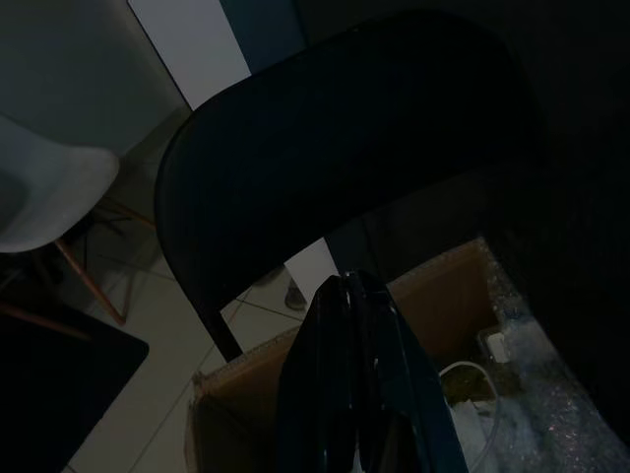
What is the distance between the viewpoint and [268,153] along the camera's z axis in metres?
0.409

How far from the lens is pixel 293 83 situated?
1.311 feet

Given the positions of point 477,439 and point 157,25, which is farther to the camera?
point 157,25

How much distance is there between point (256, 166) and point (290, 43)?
0.217m

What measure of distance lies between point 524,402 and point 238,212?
1.010 feet

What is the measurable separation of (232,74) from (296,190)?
0.601ft

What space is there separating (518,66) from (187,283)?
0.417m

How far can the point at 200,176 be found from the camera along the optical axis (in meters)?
0.401

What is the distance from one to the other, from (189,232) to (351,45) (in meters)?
0.248

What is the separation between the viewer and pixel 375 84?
0.408 meters

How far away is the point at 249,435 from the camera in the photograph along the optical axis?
0.396m

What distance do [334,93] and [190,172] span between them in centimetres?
16.4

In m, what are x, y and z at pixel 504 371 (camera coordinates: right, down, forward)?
(0.157, 0.116, 0.341)

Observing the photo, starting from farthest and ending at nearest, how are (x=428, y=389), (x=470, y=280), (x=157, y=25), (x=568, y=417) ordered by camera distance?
1. (x=157, y=25)
2. (x=470, y=280)
3. (x=568, y=417)
4. (x=428, y=389)

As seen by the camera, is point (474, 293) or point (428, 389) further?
point (474, 293)

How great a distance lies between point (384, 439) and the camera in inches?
2.57

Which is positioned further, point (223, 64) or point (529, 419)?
point (223, 64)

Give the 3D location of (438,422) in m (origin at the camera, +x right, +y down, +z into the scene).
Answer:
(0.020, 0.031, 0.066)

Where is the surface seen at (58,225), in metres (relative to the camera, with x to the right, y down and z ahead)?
(-0.646, -0.026, 0.992)

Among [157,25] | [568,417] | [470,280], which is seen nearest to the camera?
[568,417]

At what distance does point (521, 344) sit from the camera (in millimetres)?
321

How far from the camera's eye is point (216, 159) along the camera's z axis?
0.401 metres

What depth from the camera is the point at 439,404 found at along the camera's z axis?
69 mm
